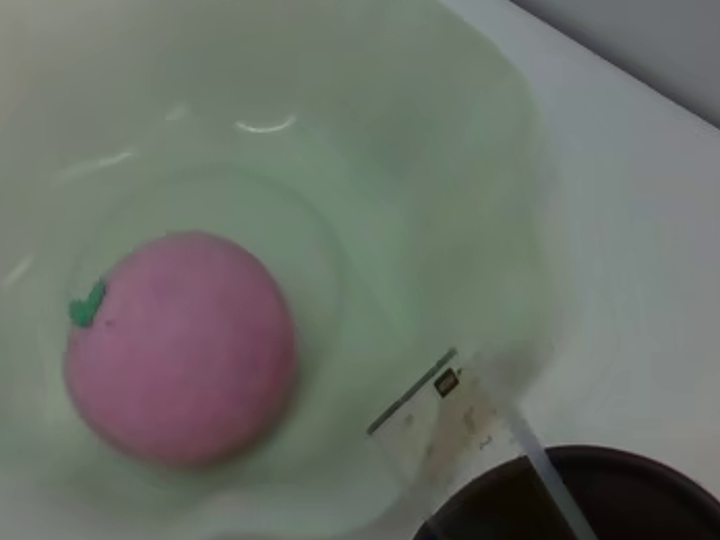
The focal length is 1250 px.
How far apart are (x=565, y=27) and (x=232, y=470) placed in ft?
0.645

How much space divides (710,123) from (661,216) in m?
0.043

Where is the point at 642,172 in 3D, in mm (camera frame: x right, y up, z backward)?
(95, 33, -417)

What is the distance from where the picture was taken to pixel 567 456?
27.4 centimetres

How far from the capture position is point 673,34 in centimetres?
40.5

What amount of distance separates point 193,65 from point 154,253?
0.092 metres

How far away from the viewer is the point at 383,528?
1.213 ft

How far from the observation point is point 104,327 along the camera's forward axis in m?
0.349

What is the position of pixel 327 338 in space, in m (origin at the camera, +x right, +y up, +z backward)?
(-0.010, -0.022, -0.398)

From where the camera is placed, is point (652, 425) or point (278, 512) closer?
point (278, 512)

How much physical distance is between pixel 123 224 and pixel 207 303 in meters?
0.090

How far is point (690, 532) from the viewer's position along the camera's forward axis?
0.273 meters

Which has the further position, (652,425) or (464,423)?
(652,425)

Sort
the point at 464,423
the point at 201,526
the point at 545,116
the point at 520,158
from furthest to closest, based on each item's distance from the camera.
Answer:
the point at 545,116 → the point at 520,158 → the point at 201,526 → the point at 464,423

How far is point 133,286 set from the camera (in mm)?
351

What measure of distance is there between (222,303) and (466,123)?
9.8cm

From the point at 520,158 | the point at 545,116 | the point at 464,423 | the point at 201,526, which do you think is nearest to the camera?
the point at 464,423

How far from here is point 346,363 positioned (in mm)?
393

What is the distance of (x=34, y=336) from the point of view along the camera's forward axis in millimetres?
405

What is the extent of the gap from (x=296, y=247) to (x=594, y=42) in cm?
12.9

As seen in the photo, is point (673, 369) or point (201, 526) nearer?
point (201, 526)

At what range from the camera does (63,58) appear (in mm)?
413

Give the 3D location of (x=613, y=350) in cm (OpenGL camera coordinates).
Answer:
(8.0, -2.5, -38.9)
